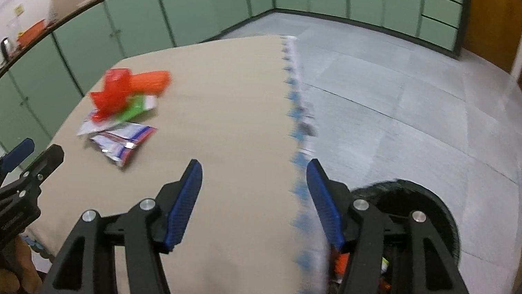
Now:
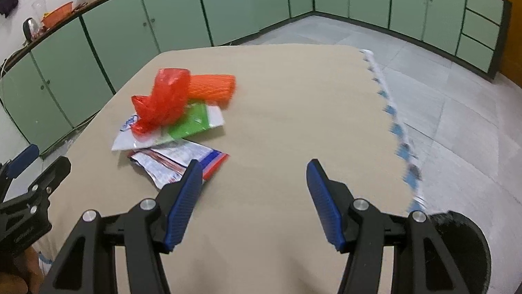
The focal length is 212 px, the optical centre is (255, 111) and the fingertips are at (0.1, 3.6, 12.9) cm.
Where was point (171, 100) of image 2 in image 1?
[117, 92]
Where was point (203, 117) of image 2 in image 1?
[141, 104]
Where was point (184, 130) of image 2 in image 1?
[128, 114]
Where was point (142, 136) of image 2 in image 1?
[99, 123]
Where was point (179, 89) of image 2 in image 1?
[122, 84]
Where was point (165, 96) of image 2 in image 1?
[113, 89]
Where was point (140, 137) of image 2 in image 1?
[97, 124]
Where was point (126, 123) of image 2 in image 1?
[88, 116]
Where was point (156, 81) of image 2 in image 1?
[106, 78]
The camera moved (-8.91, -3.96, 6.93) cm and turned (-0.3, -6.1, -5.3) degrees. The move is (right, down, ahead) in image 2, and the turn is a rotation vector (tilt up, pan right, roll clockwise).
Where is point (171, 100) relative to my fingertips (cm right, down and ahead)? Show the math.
In image 1: (117, 92)
Lens distortion: too large to triangulate
Depth ≈ 25.3 cm
Right of the camera ≈ -10.6 cm
Down from the camera ≈ -1.4 cm
Offset = (right, down, depth) − fingertips = (-10.6, -1.4, 25.3) − (0.1, 3.6, 12.9) = (-10.7, -5.0, 12.4) cm
Between the fingers? no
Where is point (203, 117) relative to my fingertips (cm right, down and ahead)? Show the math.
In image 1: (141, 104)
Lens distortion: too large to triangulate
Depth ≈ 28.1 cm
Right of the camera = (x − centre x) × depth ÷ focal length = (203 − 255) × 28.1 ÷ 212 = -6.9 cm
Down from the camera = (y − centre y) × depth ÷ focal length = (117 − 111) × 28.1 ÷ 212 = 0.8 cm
Offset = (right, down, depth) − fingertips = (-6.9, 0.8, 28.1) − (0.1, 3.6, 12.9) = (-7.0, -2.8, 15.2) cm
Between the fingers? no
